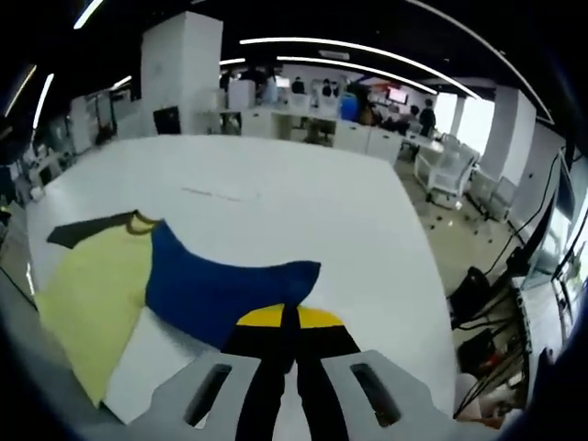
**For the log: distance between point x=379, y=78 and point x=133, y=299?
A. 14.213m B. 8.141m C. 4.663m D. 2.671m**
B

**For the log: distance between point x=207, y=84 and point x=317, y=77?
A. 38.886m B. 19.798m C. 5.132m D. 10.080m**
C

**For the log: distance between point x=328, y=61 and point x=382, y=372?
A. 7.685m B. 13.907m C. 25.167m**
A

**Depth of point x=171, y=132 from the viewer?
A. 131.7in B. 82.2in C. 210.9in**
B

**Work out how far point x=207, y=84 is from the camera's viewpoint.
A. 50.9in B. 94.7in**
B

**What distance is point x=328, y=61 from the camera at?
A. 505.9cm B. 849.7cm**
A

